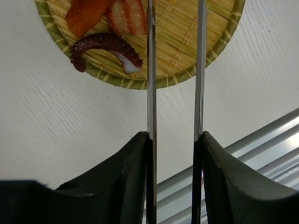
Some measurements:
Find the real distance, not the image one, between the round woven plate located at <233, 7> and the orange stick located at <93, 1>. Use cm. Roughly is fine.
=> Around 12 cm.
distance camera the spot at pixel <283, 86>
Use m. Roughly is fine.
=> I'd say 0.27 m.
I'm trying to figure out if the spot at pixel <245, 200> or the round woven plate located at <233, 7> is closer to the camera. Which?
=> Looks like the spot at pixel <245, 200>.
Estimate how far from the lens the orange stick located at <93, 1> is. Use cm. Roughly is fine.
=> The camera is 20 cm from the orange stick located at <93, 1>.
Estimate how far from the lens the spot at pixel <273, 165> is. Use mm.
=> Roughly 303 mm.
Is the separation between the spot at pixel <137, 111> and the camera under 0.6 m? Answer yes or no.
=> yes
